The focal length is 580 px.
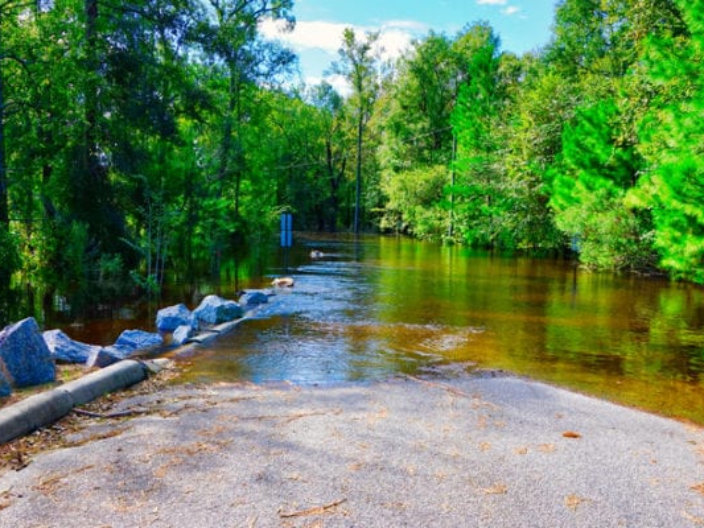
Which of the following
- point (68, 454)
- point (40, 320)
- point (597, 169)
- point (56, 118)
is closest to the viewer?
point (68, 454)

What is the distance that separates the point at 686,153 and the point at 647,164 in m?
6.42

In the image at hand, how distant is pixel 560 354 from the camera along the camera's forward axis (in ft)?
28.3

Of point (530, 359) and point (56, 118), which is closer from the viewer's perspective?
point (530, 359)

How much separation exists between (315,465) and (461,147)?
35.9 m

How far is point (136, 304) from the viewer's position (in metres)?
13.0

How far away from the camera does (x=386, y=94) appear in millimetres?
50930

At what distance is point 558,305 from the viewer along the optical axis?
44.2 ft

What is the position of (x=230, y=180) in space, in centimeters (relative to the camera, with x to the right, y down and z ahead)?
(-559, -386, 2667)

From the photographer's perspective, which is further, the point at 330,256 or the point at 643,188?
the point at 330,256

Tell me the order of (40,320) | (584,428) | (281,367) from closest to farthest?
(584,428) → (281,367) → (40,320)

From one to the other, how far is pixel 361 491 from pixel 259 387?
2914mm

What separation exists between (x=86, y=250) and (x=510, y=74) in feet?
113

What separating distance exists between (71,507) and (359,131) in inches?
2015

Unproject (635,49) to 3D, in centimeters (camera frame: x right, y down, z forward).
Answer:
(935, -707, 1942)

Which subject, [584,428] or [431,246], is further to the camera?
[431,246]

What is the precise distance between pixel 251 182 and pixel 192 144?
12667 mm

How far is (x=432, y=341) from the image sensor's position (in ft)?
30.7

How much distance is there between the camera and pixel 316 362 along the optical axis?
304 inches

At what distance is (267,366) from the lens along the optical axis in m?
7.47

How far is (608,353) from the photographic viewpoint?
875 centimetres

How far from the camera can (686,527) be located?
3.27 m

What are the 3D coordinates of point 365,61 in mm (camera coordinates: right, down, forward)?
(1157, -17909, 51512)
